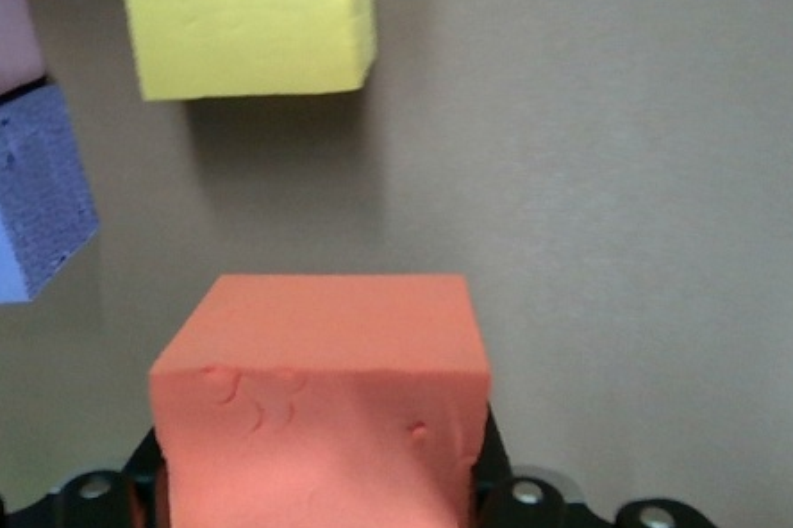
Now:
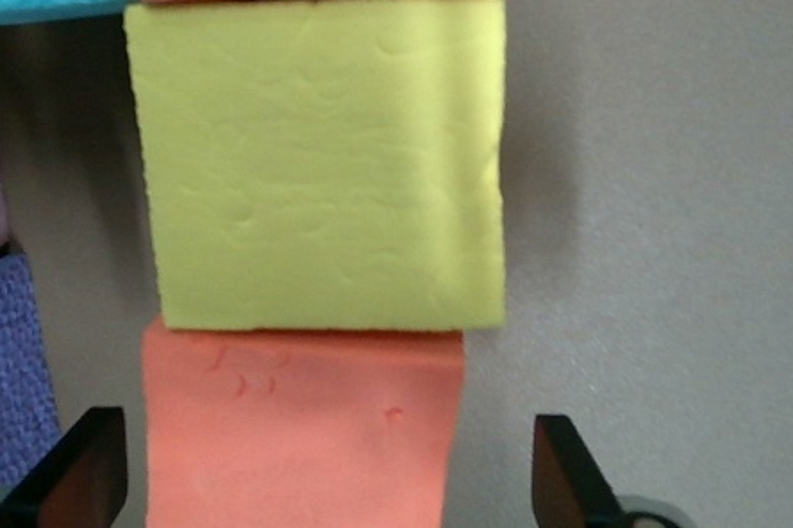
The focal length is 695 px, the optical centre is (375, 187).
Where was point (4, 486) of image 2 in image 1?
[64, 244]
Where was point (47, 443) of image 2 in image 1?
[89, 225]
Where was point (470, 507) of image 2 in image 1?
[400, 248]
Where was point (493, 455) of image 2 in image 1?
[412, 206]
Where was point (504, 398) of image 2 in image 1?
[414, 161]
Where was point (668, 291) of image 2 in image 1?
[523, 67]
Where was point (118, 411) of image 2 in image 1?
on the gripper
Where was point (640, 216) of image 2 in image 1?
[495, 11]
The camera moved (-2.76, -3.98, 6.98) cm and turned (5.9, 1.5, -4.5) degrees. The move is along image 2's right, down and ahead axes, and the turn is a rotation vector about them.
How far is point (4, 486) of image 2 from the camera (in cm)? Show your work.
Match in image 1: (64, 244)
Lens distortion: small
With the camera's turn undone = (64, 244) rotated by (-5.9, -1.5, 4.5) degrees = (31, 292)
Shift in y = 292 - 486 = -194 px
Pixels from centre = 292 - 187 = 105 px
Depth = (focal length * move down - pixels from centre * move ahead) / shift = (695 * (-3.98) - 105 * 6.98) / (-194) = (-2766.1 - 732.9) / (-194) = -3499 / (-194) = 18.0 cm
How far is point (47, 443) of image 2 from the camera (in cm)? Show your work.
Match in image 1: (89, 225)
Lens distortion: small
With the camera's turn undone = (89, 225) rotated by (-5.9, -1.5, 4.5) degrees = (60, 274)
Shift in y = 274 - 443 = -169 px
Pixels from centre = 274 - 187 = 87 px
Depth = (focal length * move down - pixels from centre * move ahead) / shift = (695 * (-3.98) - 87 * 6.98) / (-169) = (-2766.1 - 607.26) / (-169) = -3373.36 / (-169) = 20.0 cm
